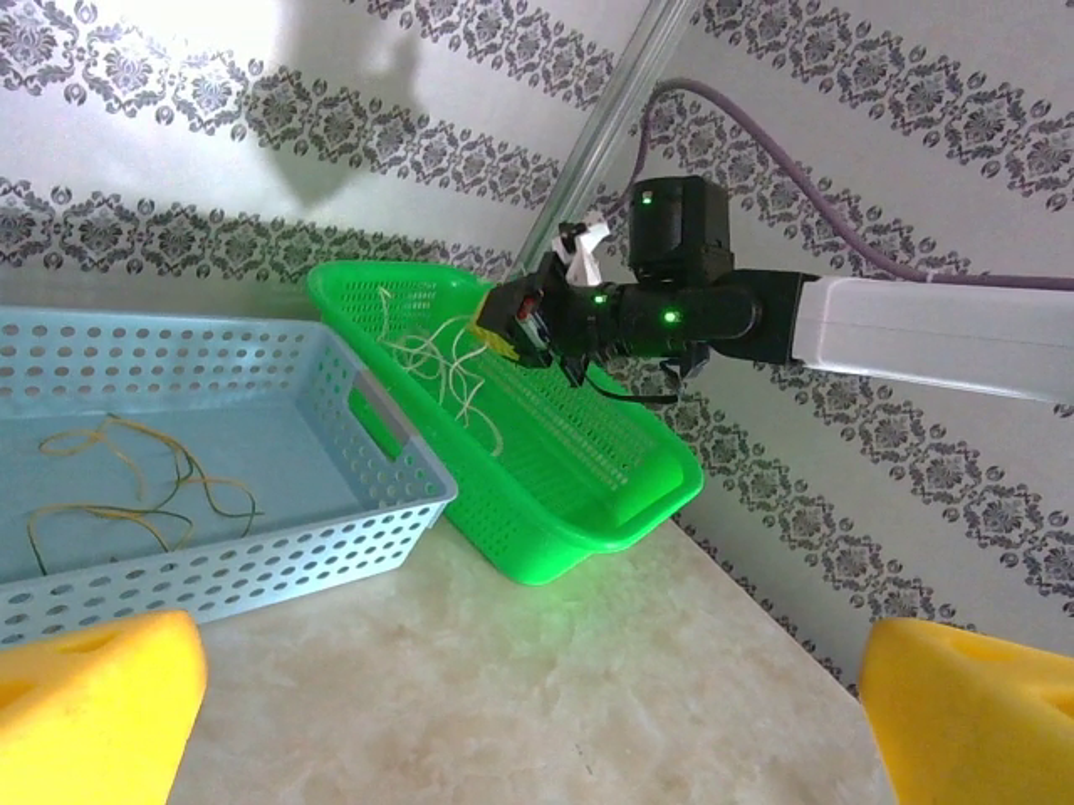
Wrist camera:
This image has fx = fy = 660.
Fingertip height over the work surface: 11 inches
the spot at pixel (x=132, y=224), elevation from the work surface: 3 inches
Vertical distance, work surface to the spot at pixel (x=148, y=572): 3 inches
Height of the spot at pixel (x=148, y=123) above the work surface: 6 inches
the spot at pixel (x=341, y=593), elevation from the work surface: 0 inches
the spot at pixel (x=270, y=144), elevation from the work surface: 6 inches
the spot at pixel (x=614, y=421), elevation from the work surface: 3 inches
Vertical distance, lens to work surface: 14 inches
